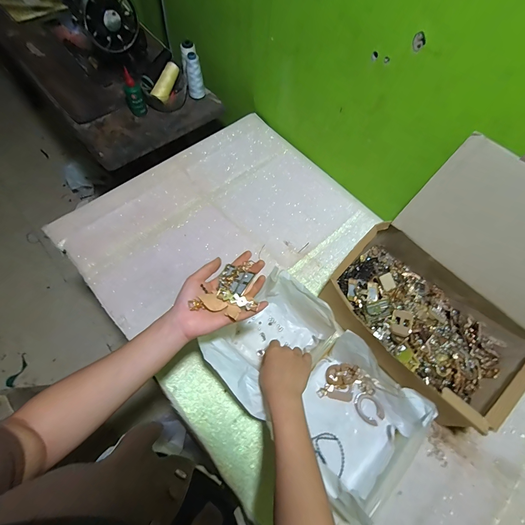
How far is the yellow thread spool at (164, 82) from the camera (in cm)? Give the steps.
Edges: (176, 64), (157, 98)
Actual span ≈ 10.8 cm
Apparent span = √((176 − 157)² + (98 − 64)²) = 39 px
Focal length ≈ 290 px
Depth = focal length × actual span ÷ apparent span = 290 × 10.8 ÷ 39 = 80.3 cm
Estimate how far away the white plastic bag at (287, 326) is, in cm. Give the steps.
Edges: (229, 390), (323, 301)
Actual span ≈ 22.9 cm
Apparent span = √((323 − 229)² + (390 − 301)²) = 129 px
Depth = focal length × actual span ÷ apparent span = 290 × 22.9 ÷ 129 = 51.5 cm
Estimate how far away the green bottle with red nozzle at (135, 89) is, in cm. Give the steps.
Edges: (124, 66), (139, 117)
Actual span ≈ 14.3 cm
Apparent span = √((139 − 124)² + (117 − 66)²) = 53 px
Depth = focal length × actual span ÷ apparent span = 290 × 14.3 ÷ 53 = 78.2 cm
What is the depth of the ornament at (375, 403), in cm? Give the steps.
Edges: (355, 397), (378, 425)
Actual span ≈ 6.4 cm
Apparent span = √((378 − 355)² + (425 − 397)²) = 36 px
Depth = focal length × actual span ÷ apparent span = 290 × 6.4 ÷ 36 = 51.6 cm
